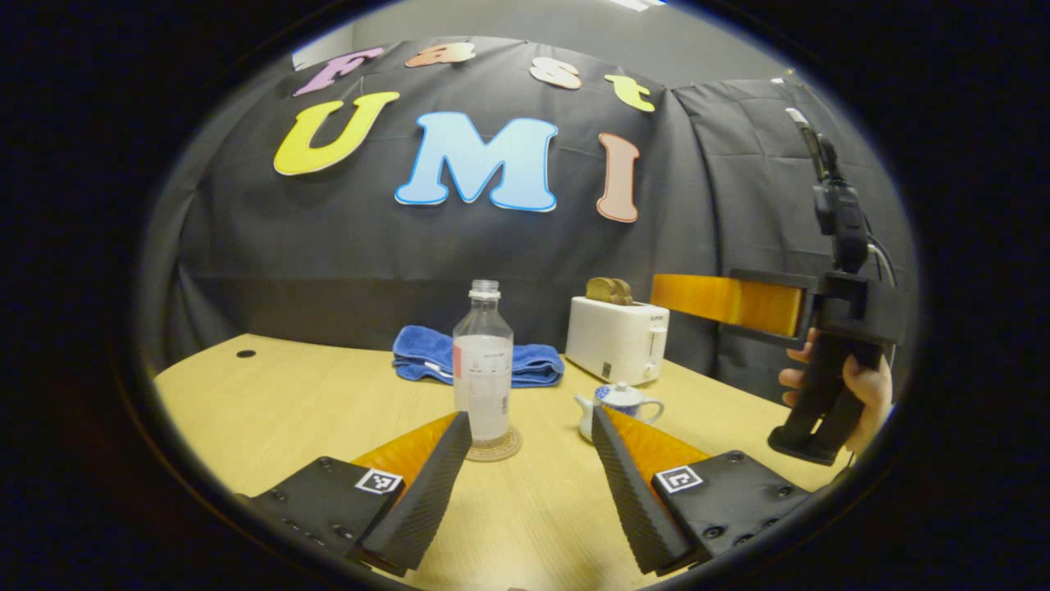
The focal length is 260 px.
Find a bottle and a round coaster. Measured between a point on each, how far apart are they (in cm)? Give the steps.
Bottle: at (482, 335), depth: about 24.7 cm
Round coaster: at (497, 452), depth: about 25.5 cm
Gap across the image: about 16.2 cm
Depth gap = 25.5 - 24.7 = 0.8 cm
Total distance = sqrt(gap across the image^2 + depth gap^2) = sqrt(16.2^2 + 0.8^2) = 16.2 cm
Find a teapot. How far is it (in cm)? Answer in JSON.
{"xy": [618, 396], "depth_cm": 28.7}
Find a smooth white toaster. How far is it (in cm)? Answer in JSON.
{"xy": [618, 333], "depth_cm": 47.4}
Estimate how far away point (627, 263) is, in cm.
67.6
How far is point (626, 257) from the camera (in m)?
0.672
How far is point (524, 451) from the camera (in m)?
0.271
